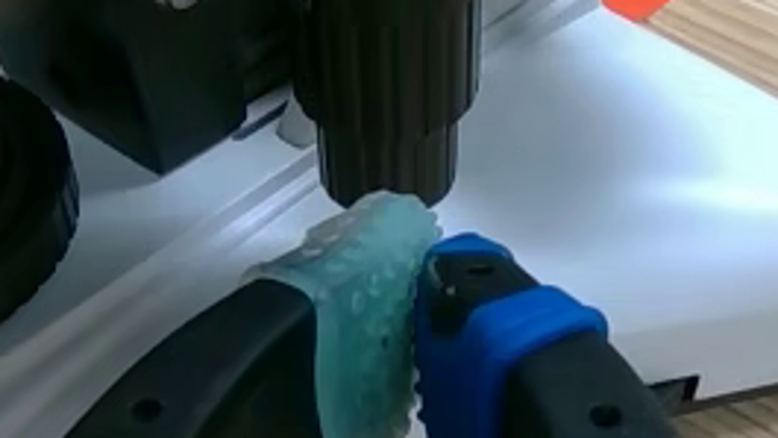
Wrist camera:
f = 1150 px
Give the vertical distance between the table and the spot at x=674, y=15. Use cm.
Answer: ~0.0 cm.
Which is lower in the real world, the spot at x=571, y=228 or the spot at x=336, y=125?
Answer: The spot at x=571, y=228.
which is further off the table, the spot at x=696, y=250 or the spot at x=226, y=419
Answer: The spot at x=226, y=419.
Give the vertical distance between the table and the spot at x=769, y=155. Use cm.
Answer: ~4.8 cm.
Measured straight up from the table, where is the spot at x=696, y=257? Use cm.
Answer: ~4.6 cm.
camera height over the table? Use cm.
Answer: ~20.5 cm.
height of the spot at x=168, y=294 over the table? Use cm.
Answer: ~6.7 cm.
